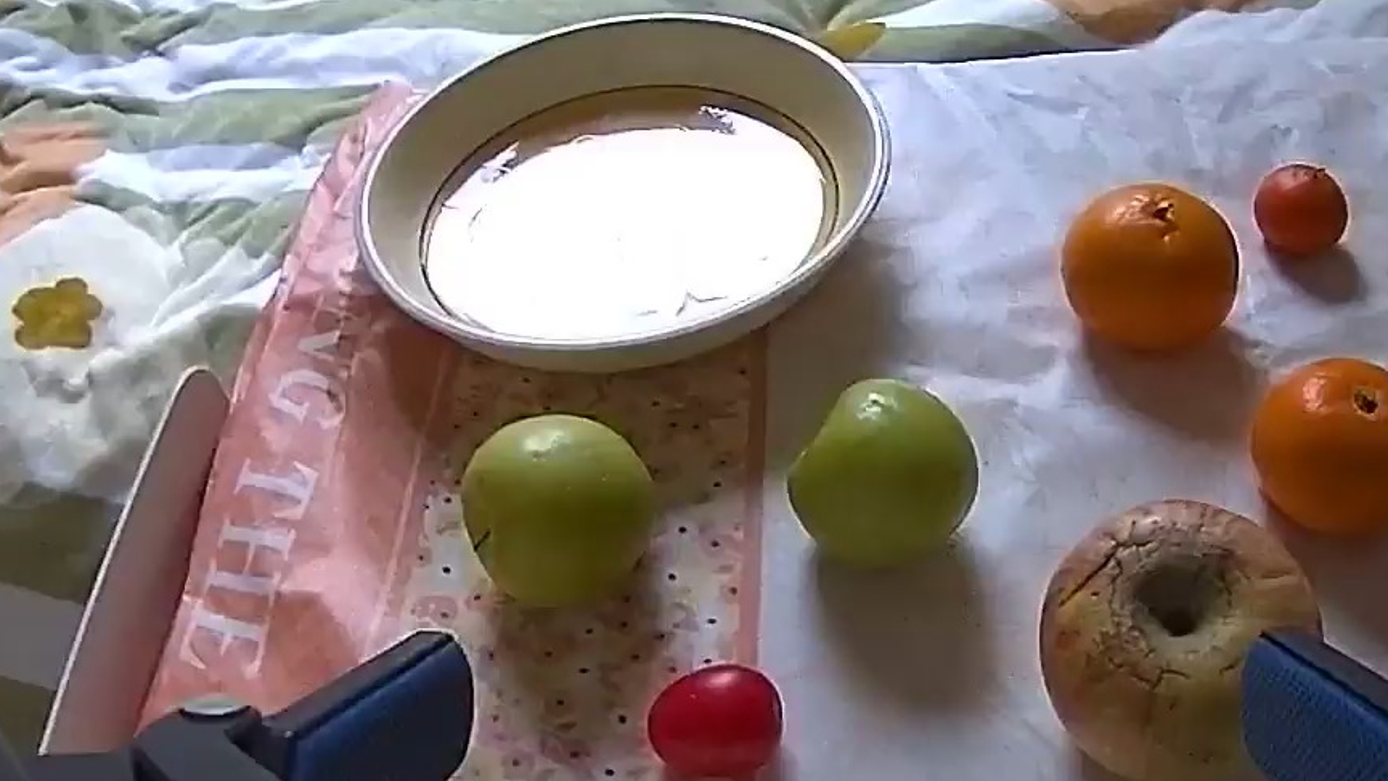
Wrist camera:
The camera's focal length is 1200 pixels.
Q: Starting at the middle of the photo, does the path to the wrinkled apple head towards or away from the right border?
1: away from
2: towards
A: 2
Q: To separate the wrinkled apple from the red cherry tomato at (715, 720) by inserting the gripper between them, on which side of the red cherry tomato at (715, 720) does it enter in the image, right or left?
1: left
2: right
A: 2
